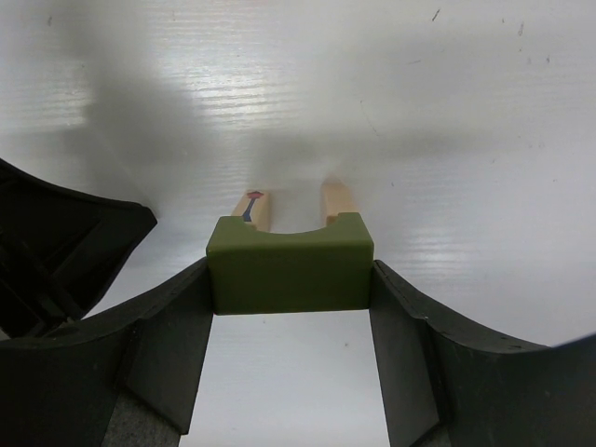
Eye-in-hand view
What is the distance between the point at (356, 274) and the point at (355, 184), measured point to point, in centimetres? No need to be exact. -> The real-world distance between the point at (356, 274) and the point at (355, 184) is approximately 10 centimetres.
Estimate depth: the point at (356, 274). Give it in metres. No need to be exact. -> The range from the camera to the point at (356, 274) is 0.13 metres.
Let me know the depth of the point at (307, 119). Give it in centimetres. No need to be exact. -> Relative to the camera, the point at (307, 119) sits at a depth of 21 centimetres.
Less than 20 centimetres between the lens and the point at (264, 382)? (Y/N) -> N.
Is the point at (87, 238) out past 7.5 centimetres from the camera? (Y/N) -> Y.
